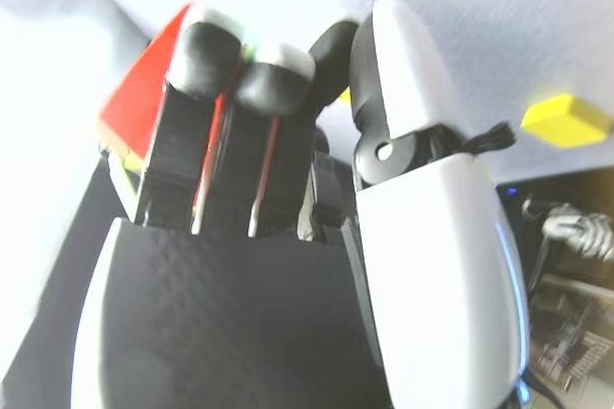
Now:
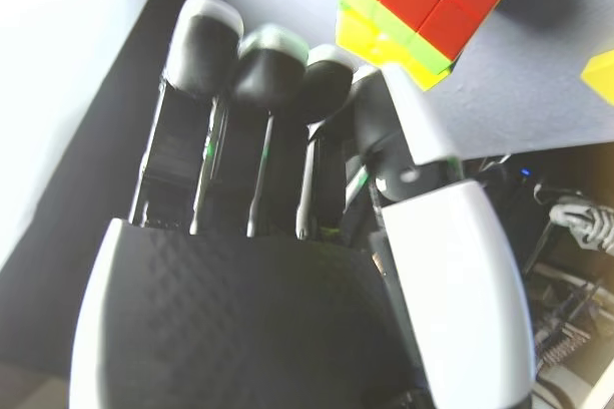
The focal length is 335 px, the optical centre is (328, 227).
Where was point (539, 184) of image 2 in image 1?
[528, 200]
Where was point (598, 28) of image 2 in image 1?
[525, 88]
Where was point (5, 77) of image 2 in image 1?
[3, 190]
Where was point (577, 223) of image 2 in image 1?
[572, 232]
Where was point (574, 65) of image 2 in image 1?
[515, 116]
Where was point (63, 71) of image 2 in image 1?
[56, 173]
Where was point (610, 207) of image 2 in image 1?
[601, 213]
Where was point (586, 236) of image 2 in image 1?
[583, 244]
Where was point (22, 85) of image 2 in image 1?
[19, 193]
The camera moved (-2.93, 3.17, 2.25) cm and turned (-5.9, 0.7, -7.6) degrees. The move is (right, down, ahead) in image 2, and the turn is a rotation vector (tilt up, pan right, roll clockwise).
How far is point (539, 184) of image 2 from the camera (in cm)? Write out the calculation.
Match in image 1: (528, 200)
Lens distortion: small
Corrected for the turn = (528, 200) rotated by (5.9, -0.7, 7.6) degrees = (528, 192)
Parallax in x = 528 - 539 = -11 px
Pixels from centre = 528 - 328 = 200 px
Depth = (focal length * move right - pixels from centre * move ahead) / parallax = (335 * (-2.93) - 200 * 2.25) / (-11) = (-981.55 - 450) / (-11) = -1431.55 / (-11) = 130.1 cm
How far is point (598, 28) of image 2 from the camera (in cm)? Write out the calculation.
Match in image 1: (525, 88)
Lens distortion: too large to triangulate
Depth by eye: about 25.7 cm
